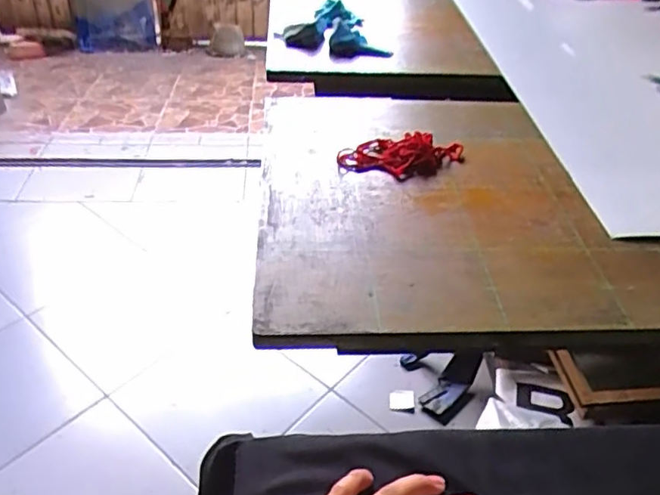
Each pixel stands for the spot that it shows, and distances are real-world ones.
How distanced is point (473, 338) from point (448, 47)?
58.4cm

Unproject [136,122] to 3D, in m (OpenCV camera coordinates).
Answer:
(-0.818, -0.527, 2.489)

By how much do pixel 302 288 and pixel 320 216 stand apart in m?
0.093

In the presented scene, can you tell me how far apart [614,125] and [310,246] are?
16.98 inches

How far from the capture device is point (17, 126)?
2.431 m

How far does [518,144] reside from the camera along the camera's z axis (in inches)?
25.64

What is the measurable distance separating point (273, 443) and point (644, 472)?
23.2 cm

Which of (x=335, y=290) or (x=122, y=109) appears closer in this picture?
(x=335, y=290)

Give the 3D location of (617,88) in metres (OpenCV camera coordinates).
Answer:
(0.377, -0.208, 0.763)

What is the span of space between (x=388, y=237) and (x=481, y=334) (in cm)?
12.6

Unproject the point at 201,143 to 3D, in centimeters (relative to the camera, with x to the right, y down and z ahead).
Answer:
(-51.3, -41.7, 234.8)

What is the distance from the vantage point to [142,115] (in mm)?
2500

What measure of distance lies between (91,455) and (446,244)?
1.208 m

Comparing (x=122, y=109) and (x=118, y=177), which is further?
(x=122, y=109)

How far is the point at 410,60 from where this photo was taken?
0.872 meters

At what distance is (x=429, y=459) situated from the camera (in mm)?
352

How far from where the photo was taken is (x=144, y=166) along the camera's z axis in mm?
2168

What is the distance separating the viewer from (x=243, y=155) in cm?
227.1

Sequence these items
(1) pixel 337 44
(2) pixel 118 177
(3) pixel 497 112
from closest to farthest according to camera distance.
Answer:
(3) pixel 497 112, (1) pixel 337 44, (2) pixel 118 177

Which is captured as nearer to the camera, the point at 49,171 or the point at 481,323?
the point at 481,323

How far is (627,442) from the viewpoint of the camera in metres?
0.374

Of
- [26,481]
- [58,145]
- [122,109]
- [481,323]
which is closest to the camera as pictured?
[481,323]

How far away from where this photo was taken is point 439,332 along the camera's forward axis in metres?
0.444
